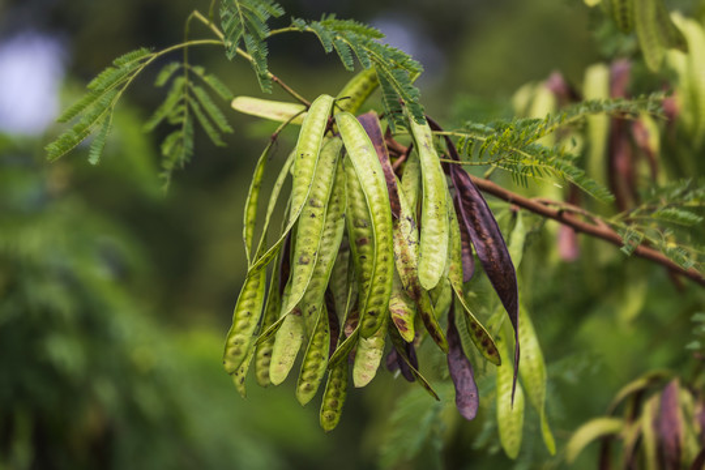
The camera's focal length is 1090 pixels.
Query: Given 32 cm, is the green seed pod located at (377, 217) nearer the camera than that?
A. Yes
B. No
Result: B.
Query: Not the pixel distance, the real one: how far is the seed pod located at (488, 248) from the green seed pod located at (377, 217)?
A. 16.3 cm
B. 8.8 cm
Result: B.
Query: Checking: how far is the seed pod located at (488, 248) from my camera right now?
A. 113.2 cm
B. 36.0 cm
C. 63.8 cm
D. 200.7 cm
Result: C.
